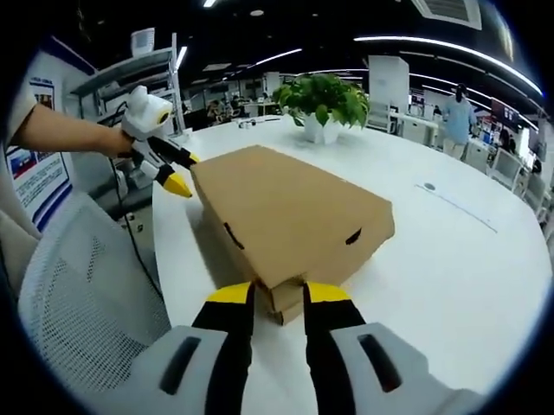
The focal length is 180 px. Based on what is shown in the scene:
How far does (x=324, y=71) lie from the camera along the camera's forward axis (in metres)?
4.811

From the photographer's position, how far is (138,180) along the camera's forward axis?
6.057ft

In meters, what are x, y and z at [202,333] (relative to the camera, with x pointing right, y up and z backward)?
(-0.031, -0.053, -0.057)

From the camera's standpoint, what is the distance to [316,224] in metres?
0.148

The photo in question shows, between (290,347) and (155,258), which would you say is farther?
(155,258)

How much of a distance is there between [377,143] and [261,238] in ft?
2.565

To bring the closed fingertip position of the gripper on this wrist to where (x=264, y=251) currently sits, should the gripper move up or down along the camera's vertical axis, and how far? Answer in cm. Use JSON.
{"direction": "up", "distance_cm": 2.1}

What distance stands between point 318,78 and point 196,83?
6.737 metres

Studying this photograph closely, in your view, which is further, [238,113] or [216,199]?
[238,113]

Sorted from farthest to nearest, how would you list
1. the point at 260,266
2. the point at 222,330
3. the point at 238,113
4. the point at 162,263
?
the point at 238,113 → the point at 162,263 → the point at 260,266 → the point at 222,330

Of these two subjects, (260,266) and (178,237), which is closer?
(260,266)

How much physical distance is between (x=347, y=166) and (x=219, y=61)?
630.2 centimetres

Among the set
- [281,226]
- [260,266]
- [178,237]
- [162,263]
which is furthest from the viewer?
[178,237]

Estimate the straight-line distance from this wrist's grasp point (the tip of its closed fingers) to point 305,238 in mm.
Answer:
33

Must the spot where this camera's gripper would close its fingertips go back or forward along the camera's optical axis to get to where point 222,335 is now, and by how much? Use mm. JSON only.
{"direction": "back", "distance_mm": 70}

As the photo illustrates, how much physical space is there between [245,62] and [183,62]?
223.8 centimetres

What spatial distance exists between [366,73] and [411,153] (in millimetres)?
5842

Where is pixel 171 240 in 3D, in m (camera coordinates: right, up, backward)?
(-0.185, -0.064, -0.276)

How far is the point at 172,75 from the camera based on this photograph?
4.737 feet

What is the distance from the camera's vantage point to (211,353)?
46mm

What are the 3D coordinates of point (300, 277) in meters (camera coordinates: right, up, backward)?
(0.015, -0.048, -0.114)

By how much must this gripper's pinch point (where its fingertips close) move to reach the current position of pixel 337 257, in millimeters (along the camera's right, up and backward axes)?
(34, 15, -2)

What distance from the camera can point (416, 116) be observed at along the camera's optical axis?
335.9 cm

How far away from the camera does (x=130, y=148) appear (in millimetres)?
205

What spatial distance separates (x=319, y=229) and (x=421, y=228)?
24.7 centimetres

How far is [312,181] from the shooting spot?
21.1 cm

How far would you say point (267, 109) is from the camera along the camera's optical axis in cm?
544.5
